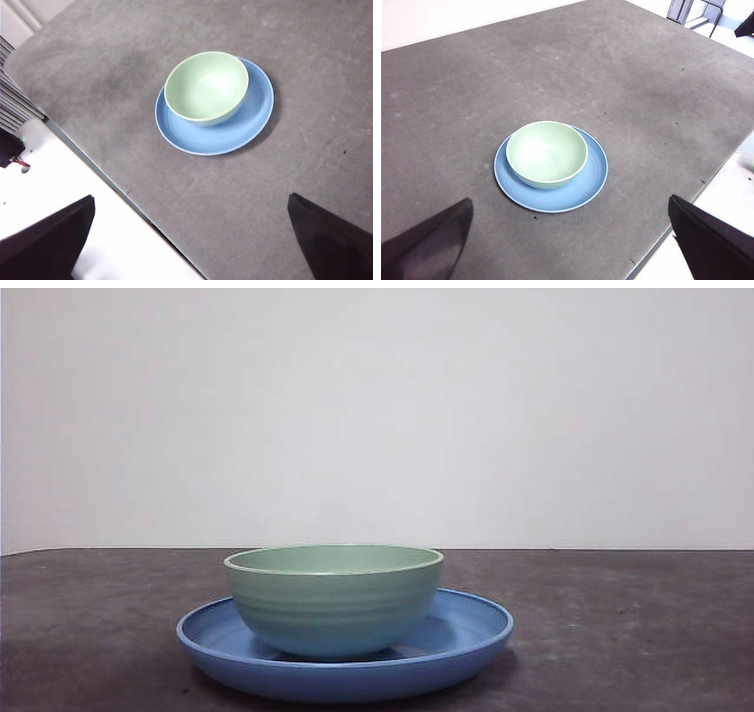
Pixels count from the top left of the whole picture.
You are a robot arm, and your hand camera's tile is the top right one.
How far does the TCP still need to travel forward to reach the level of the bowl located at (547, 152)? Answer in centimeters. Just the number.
36.5
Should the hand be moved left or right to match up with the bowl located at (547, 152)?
left
